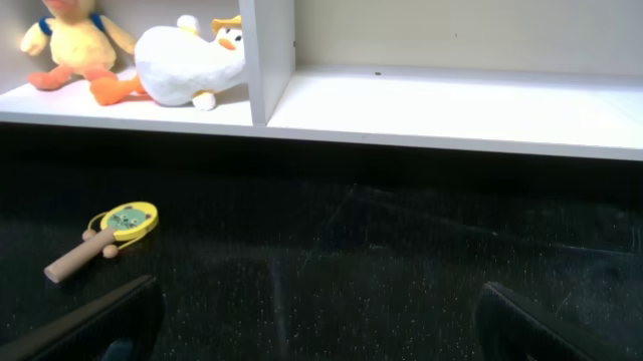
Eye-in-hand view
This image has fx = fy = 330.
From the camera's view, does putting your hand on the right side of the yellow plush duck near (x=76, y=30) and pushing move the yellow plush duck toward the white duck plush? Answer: No.
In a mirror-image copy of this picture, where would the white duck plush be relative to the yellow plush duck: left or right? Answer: Left.
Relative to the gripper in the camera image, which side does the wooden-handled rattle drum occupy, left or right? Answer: Left.
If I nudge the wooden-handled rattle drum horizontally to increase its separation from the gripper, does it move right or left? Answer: Left.
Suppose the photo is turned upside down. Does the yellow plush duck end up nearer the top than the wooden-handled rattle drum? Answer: No.
